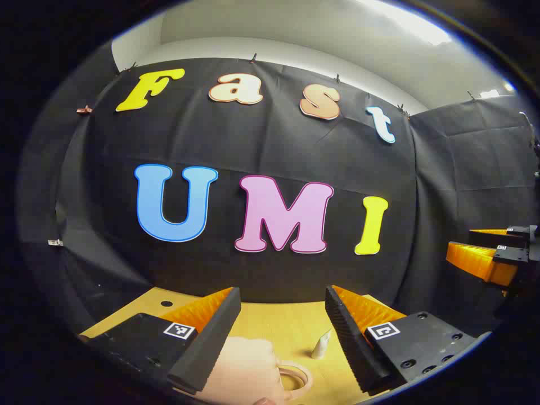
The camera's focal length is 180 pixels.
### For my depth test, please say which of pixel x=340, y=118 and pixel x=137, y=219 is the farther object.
Pixel x=340, y=118 is the farther one.

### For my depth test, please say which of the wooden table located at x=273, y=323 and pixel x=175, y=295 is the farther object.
Pixel x=175, y=295 is the farther one.

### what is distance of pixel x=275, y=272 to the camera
Maybe 66.4 cm.

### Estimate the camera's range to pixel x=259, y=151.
It's roughly 64.2 cm from the lens.

